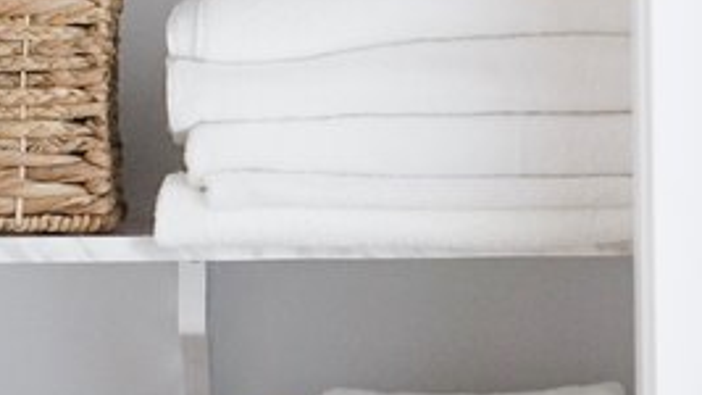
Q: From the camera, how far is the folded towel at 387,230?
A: 195 cm
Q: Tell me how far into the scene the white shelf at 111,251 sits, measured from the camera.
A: 198 cm
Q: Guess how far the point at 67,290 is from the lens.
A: 222 cm
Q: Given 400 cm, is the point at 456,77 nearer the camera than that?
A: yes
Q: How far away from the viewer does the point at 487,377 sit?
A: 221 cm
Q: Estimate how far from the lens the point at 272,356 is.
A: 222 cm
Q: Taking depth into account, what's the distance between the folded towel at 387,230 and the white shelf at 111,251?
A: 17 cm
